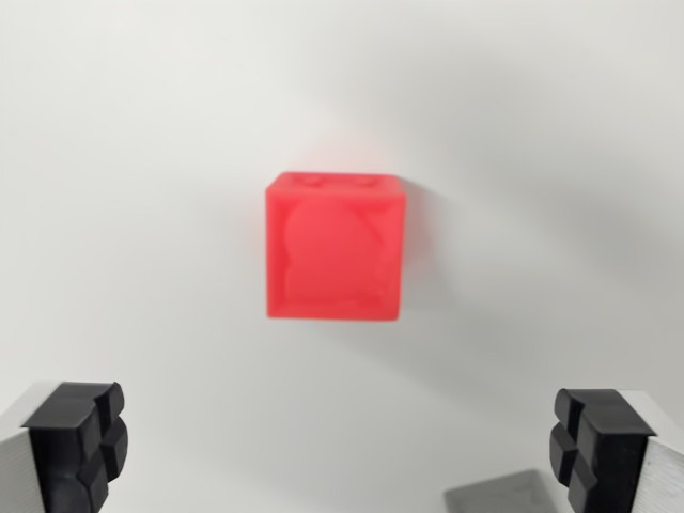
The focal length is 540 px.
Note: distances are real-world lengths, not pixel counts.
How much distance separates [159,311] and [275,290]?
0.090 metres

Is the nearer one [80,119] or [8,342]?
[80,119]

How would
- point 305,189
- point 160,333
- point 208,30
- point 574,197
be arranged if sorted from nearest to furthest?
point 305,189 → point 208,30 → point 574,197 → point 160,333

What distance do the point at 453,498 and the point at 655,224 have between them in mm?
178

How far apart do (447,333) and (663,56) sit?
0.525 feet

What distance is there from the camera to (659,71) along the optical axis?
241 mm

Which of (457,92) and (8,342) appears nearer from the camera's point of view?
(457,92)

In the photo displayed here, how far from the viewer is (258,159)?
25.2 cm

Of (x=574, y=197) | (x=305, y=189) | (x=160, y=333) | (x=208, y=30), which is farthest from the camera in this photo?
(x=160, y=333)

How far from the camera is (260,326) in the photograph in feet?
0.911

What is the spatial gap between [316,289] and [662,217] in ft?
0.563

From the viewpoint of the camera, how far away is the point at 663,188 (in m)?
0.257

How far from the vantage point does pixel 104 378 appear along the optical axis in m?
0.285

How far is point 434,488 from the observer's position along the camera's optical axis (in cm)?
30.7

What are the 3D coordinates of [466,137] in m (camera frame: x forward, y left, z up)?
(0.250, -0.053, 0.056)

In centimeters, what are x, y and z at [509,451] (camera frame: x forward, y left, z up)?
(30.0, -8.8, -10.6)

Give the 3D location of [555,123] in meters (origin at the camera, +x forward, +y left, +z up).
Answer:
(0.248, -0.093, 0.061)

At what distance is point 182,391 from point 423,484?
5.63 inches

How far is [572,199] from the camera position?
0.258 meters

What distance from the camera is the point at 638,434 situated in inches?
3.56

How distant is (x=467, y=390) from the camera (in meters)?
0.289

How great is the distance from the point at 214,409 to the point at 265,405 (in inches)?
1.09
